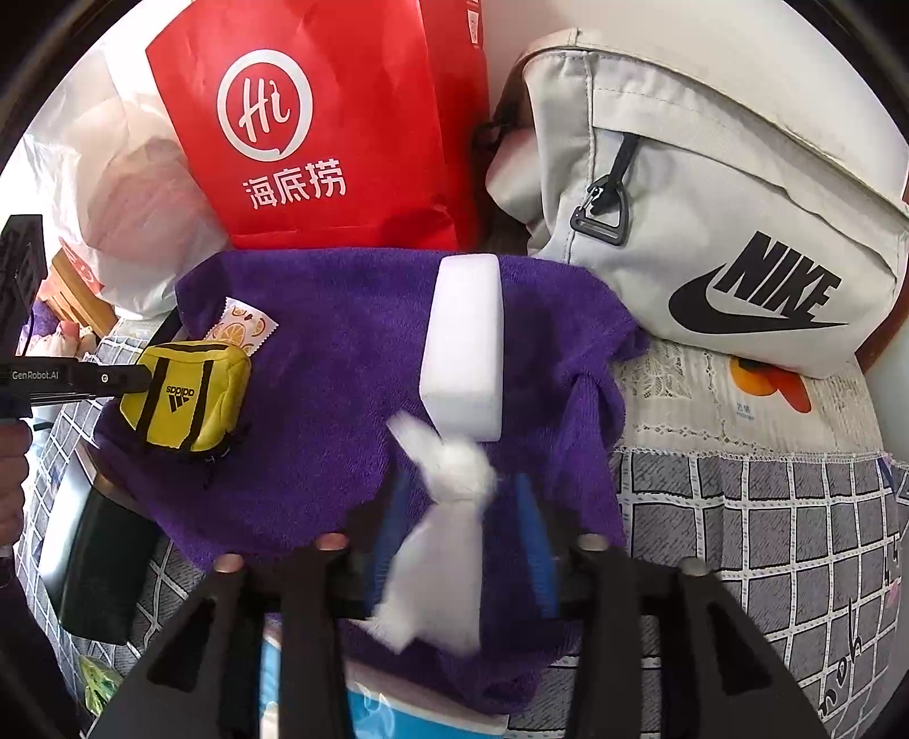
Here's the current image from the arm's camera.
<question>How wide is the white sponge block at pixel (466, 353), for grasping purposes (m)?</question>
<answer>Close to 0.033 metres.</answer>
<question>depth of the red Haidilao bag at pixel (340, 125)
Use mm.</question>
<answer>I'd estimate 151 millimetres.</answer>
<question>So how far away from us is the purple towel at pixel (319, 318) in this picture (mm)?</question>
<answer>Estimated at 233 millimetres.</answer>
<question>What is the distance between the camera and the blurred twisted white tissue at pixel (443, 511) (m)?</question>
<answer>The depth is 0.132 metres.</answer>
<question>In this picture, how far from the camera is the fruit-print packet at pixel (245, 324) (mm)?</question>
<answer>I'd say 230 millimetres.</answer>
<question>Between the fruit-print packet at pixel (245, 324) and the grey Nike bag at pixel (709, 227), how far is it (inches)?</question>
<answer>Around 12.3 inches, point to point.</answer>
